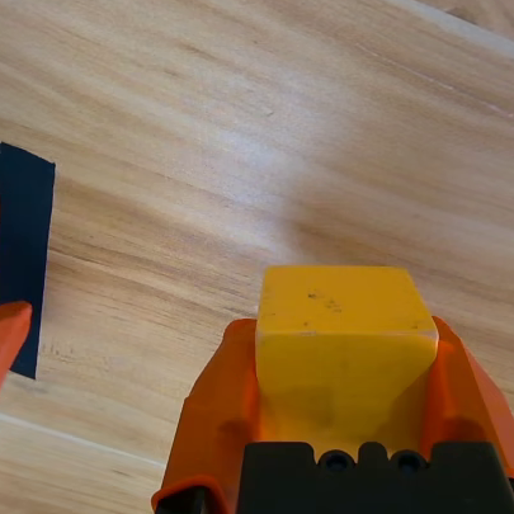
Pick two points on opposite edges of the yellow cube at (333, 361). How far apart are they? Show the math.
Real size ≈ 4.2 cm
Edge pixels: (255, 361), (433, 361)
Apparent size = 433 − 255 = 178 px
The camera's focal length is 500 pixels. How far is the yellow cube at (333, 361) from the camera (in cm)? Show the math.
Depth = focal length × real size ÷ apparent size = 500 × 4.2 ÷ 178 = 11.8 cm
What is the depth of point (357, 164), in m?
0.17
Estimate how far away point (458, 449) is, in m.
0.08
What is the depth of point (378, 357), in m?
0.12
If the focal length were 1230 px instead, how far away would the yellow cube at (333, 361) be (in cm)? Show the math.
Depth = focal length × real size ÷ apparent size = 1230 × 4.2 ÷ 178 = 29.0 cm
